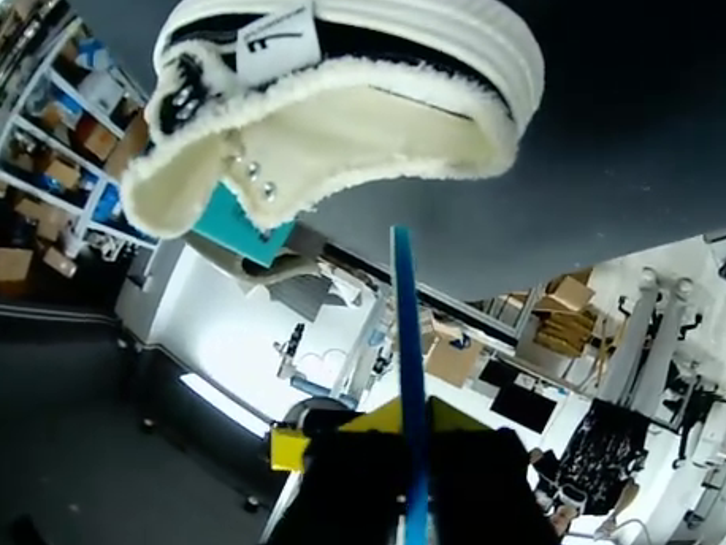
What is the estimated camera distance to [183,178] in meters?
0.16

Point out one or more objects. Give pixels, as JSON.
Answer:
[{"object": "insole", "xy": [406, 390]}, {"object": "shoe", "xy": [344, 87]}]

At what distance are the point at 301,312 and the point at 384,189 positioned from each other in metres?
3.19

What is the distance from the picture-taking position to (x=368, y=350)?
1838 mm

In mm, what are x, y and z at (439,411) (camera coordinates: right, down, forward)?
(23, 43, 95)

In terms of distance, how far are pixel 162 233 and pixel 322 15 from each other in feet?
0.45

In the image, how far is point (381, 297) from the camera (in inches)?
61.13

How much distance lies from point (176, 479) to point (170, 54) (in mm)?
4395

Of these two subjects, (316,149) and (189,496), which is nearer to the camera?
(316,149)

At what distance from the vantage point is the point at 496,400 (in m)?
2.93

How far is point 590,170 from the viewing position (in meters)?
0.14

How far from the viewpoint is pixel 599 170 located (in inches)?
5.35

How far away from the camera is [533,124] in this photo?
0.14 m

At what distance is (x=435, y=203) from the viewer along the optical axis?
12.04 inches

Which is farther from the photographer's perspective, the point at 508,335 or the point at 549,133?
the point at 508,335

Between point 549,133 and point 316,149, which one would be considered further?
point 316,149

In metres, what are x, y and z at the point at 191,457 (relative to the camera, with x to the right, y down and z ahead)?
(-2.182, 2.204, 3.211)

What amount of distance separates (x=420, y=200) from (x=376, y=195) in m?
0.07
